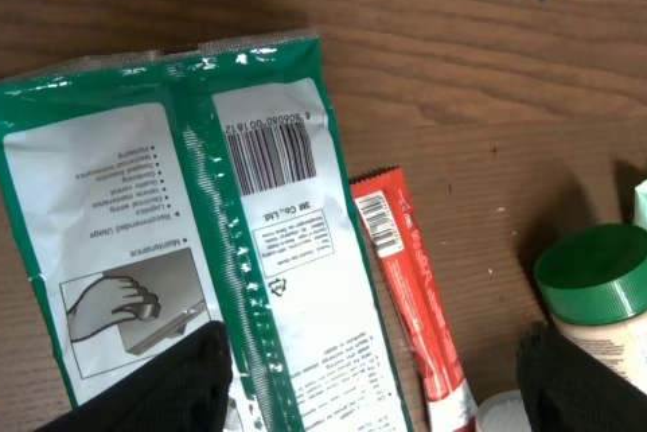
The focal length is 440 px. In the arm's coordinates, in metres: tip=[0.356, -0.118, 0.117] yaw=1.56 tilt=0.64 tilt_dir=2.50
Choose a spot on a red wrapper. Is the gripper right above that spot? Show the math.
Red wrapper: at (379, 194)
Where the gripper would land: (274, 275)
Offset right in the image ≈ 0.056 m
Offset up in the image ≈ 0.038 m
Image right, in the arm's axes = (cos(yaw), sin(yaw)) = (cos(1.56), sin(1.56)) = (0.011, 1.000)
Image up, in the arm's axes = (-sin(yaw), cos(yaw)) = (-1.000, 0.011)
Move = offset right × image right + offset up × image up = 0.056 × (0.011, 1.000) + 0.038 × (-1.000, 0.011) = (-0.037, 0.056) m
Target = tip + move = (0.356, -0.118) + (-0.037, 0.056) = (0.319, -0.062) m
Distance to move = √((-0.037)² + 0.056²) = 0.067 m
Lined up (within 0.02 m)? 0.067 ≥ 0.02, so no
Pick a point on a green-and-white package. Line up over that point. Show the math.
Green-and-white package: at (164, 154)
Where the gripper would land: (274, 275)
Offset right in the image ≈ -0.046 m
Offset up in the image ≈ 0.052 m
Image right, in the arm's axes = (cos(yaw), sin(yaw)) = (cos(1.56), sin(1.56)) = (0.011, 1.000)
Image up, in the arm's axes = (-sin(yaw), cos(yaw)) = (-1.000, 0.011)
Move = offset right × image right + offset up × image up = -0.046 × (0.011, 1.000) + 0.052 × (-1.000, 0.011) = (-0.053, -0.045) m
Target = tip + move = (0.356, -0.118) + (-0.053, -0.045) = (0.303, -0.163) m
Distance to move = √((-0.053)² + (-0.045)²) = 0.070 m
Lined up before moving (within 0.02 m)? 0.070 ≥ 0.02, so no
